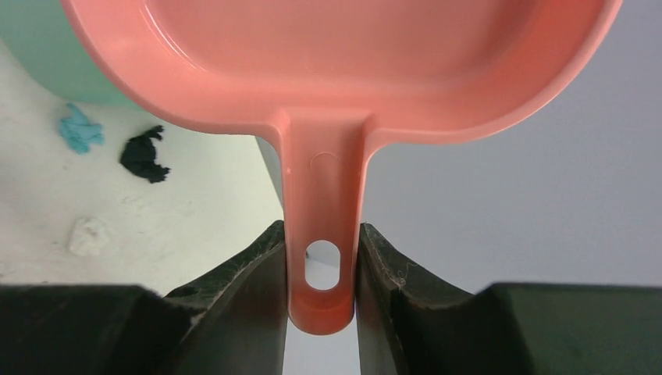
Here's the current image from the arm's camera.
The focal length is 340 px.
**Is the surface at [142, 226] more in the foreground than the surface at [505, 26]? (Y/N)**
N.

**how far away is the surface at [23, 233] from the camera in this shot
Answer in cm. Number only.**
36

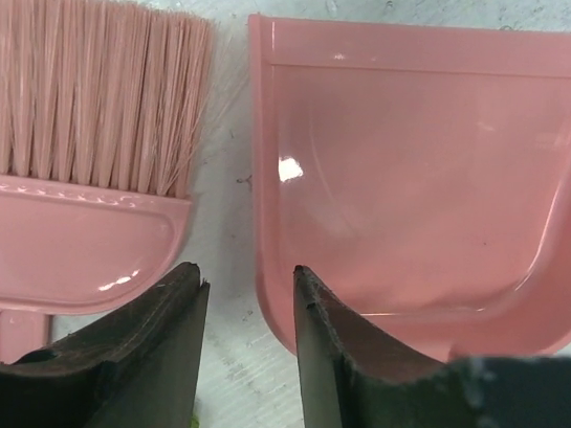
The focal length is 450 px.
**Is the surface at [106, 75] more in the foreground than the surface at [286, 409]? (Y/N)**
Y.

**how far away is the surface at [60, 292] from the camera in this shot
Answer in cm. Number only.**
17

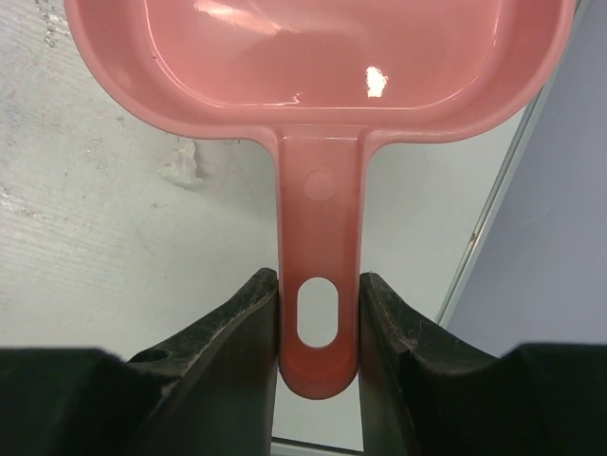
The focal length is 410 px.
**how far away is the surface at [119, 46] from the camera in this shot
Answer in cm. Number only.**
12

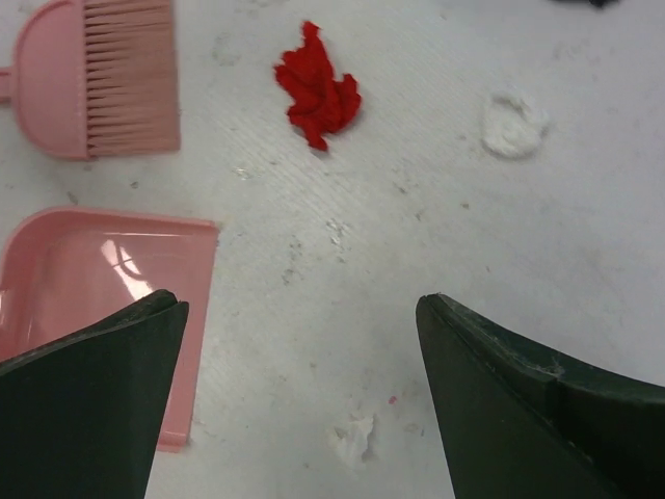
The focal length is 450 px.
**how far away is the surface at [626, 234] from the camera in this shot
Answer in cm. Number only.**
29

